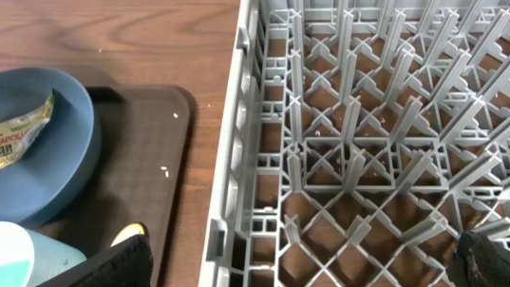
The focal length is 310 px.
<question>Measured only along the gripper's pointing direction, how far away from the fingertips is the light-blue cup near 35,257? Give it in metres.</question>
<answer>0.101 m.</answer>
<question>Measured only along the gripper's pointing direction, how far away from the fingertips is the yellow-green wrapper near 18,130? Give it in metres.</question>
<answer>0.252 m.</answer>
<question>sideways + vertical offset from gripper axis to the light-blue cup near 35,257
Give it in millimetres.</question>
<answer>197 mm to the left; 99 mm down.</answer>
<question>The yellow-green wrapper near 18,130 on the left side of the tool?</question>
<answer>Yes.</answer>
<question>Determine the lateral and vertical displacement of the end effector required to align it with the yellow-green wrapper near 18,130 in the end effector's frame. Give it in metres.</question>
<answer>0.322 m to the left; 0.057 m down.</answer>
